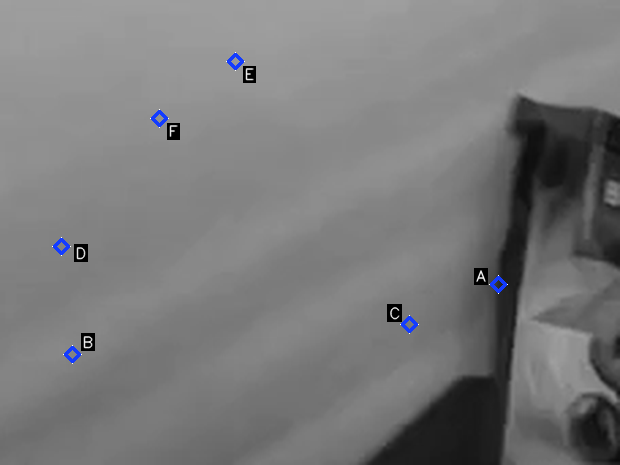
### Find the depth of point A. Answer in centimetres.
10.8 cm

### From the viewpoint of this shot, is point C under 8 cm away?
no

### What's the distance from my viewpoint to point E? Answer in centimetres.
12.1 cm

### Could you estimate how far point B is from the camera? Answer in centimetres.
10.7 cm

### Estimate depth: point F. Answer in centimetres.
11.8 cm

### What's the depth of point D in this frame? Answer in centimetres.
11.1 cm

